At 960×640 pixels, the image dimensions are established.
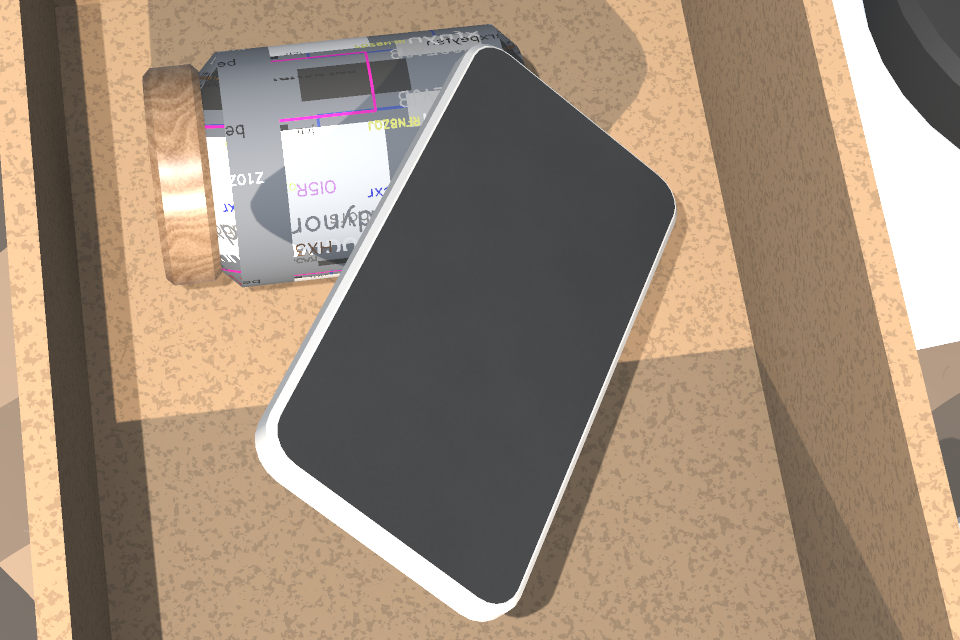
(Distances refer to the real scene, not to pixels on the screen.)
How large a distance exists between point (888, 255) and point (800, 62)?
0.061 metres

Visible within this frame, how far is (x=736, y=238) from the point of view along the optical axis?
632mm

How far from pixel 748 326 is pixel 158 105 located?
0.178 metres

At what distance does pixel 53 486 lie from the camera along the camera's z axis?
477 millimetres

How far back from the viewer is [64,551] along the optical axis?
47.1 centimetres

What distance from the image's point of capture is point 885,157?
2.151 ft

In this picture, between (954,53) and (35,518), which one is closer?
(35,518)

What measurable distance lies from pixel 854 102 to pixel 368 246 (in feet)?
0.394

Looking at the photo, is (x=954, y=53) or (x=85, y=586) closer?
(x=85, y=586)

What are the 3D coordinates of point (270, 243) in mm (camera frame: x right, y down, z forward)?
(-55, -20, 580)

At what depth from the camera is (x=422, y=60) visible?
58.4 centimetres

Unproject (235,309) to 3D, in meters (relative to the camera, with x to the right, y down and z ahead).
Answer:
(-0.069, -0.003, 0.621)

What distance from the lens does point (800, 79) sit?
545 mm

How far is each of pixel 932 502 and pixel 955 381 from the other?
148 mm

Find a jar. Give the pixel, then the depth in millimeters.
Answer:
(288,148), 572 millimeters

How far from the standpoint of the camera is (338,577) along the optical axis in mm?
593

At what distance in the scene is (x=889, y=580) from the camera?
1.702 feet
